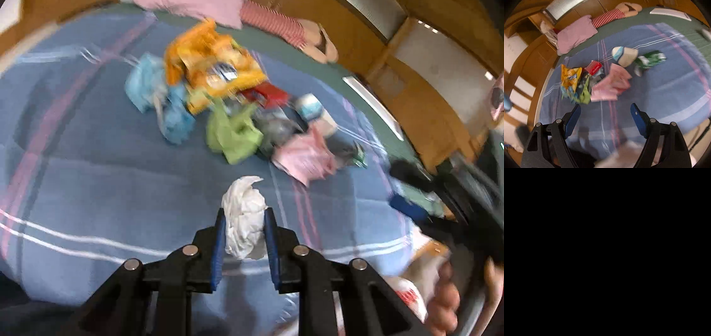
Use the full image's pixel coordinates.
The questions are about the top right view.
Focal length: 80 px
- Which one is more in the foreground, the pink pillow at (575, 36) or the paper cup at (624, 55)?
- The paper cup.
- Who's closer to the camera, the striped plush toy at (607, 19) or the pink paper at (611, 85)?
- The pink paper.
- How much more distant from the viewpoint is point (621, 23) than point (666, 78)?
- Approximately 16.0 inches.
- how far apart the pink pillow at (575, 36) and the striped plush toy at (607, 19)
- Approximately 17.2 inches.
- How do point (544, 48) and point (578, 135) compare, which is closer to the camera?
- Point (578, 135).
- distance from camera to point (666, 37)?
- Approximately 10.1 inches.
